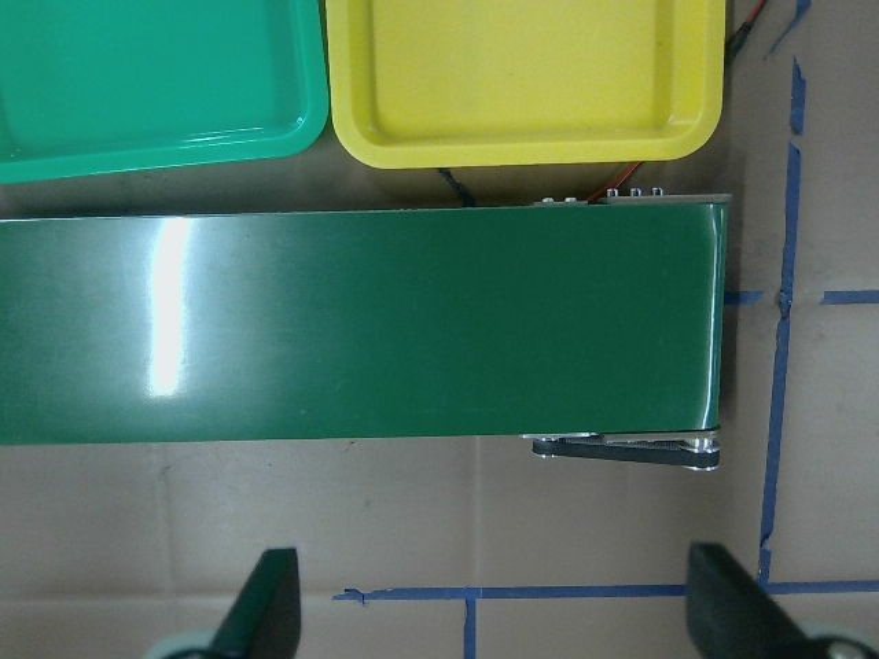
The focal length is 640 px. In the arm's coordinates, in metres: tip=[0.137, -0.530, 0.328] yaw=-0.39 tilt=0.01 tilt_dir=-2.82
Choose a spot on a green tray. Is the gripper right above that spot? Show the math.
Green tray: at (124, 85)
Where the gripper would land: (465, 378)
Error right in the picture ≈ -0.239 m
Error up in the picture ≈ 0.206 m
Picture right, in the arm's axes = (cos(yaw), sin(yaw)) = (cos(-0.39), sin(-0.39)) = (0.925, -0.380)
Picture up, in the arm's axes = (-sin(yaw), cos(yaw)) = (0.380, 0.925)
Move = error right × picture right + error up × picture up = -0.239 × (0.925, -0.380) + 0.206 × (0.380, 0.925) = (-0.143, 0.281) m
Goal = tip + move = (0.137, -0.530) + (-0.143, 0.281) = (-0.006, -0.249) m
Distance to move = √((-0.143)² + 0.281²) = 0.315 m
Lined up (within 0.02 m)? 0.315 ≥ 0.02, so no
